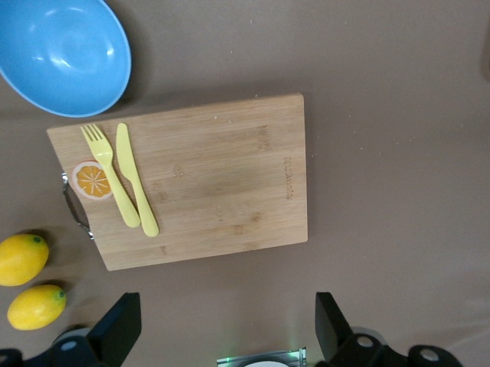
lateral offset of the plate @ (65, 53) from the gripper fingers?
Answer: 196 millimetres to the left
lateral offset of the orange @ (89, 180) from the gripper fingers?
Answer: 203 millimetres to the left
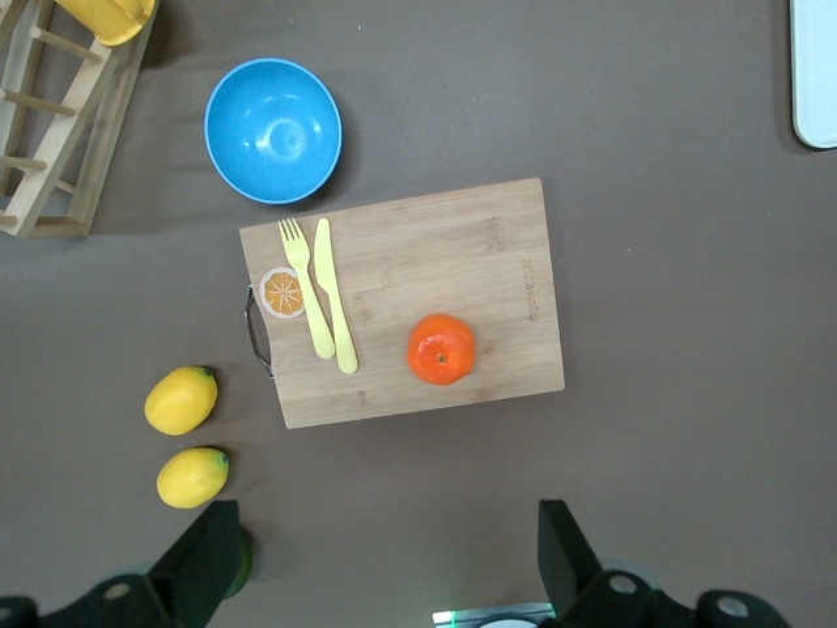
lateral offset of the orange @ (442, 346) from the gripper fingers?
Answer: 29 millimetres to the right
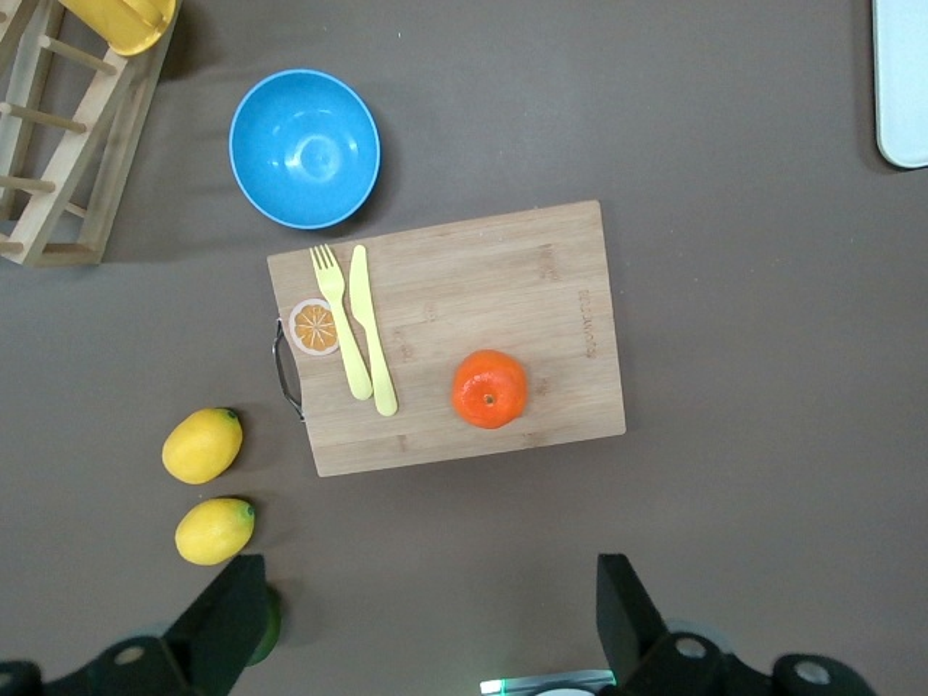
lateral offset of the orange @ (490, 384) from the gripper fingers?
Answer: 30 millimetres to the right
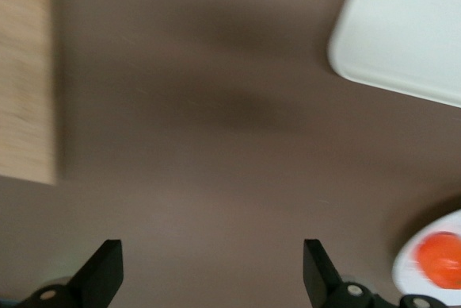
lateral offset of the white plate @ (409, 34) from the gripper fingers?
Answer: 182 millimetres to the right
